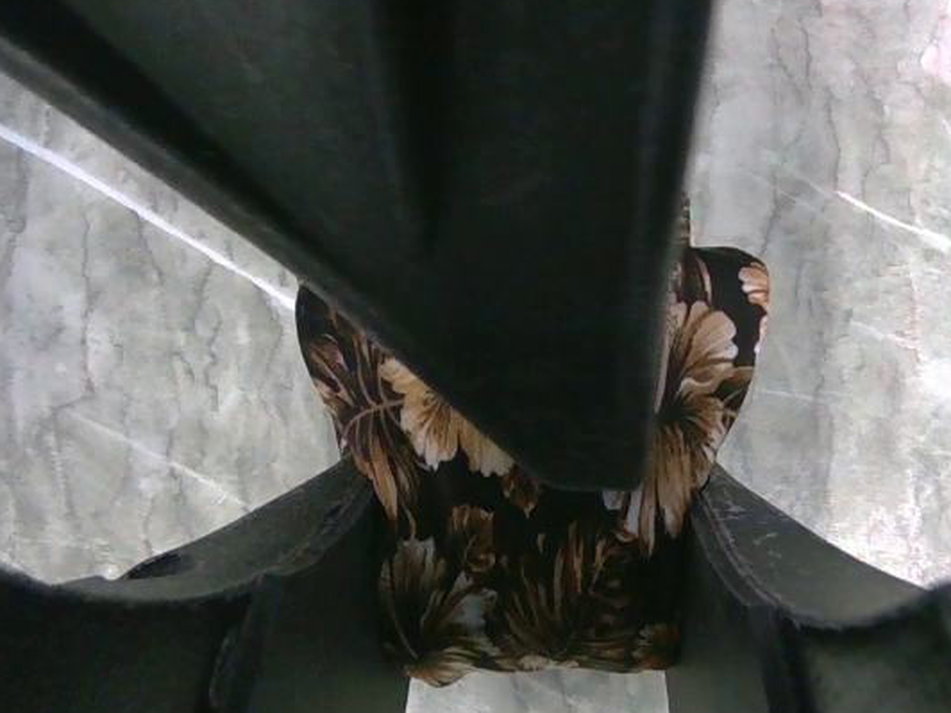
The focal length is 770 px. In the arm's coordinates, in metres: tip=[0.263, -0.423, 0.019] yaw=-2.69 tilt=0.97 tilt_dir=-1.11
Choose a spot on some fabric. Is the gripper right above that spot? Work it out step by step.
Fabric: at (531, 570)
Where the gripper would land: (547, 429)
Error right in the image ≈ 0.001 m
Error up in the image ≈ -0.017 m
Image right, in the arm's axes = (cos(yaw), sin(yaw)) = (cos(-2.69), sin(-2.69)) = (-0.900, -0.436)
Image up, in the arm's axes = (-sin(yaw), cos(yaw)) = (0.436, -0.900)
Move = error right × image right + error up × image up = 0.001 × (-0.900, -0.436) + (-0.017) × (0.436, -0.900) = (-0.008, 0.015) m
Goal = tip + move = (0.263, -0.423) + (-0.008, 0.015) = (0.255, -0.408) m
Length of the move = √((-0.008)² + 0.015²) = 0.017 m
Lined up (within 0.02 m)? 0.017 < 0.02, so yes
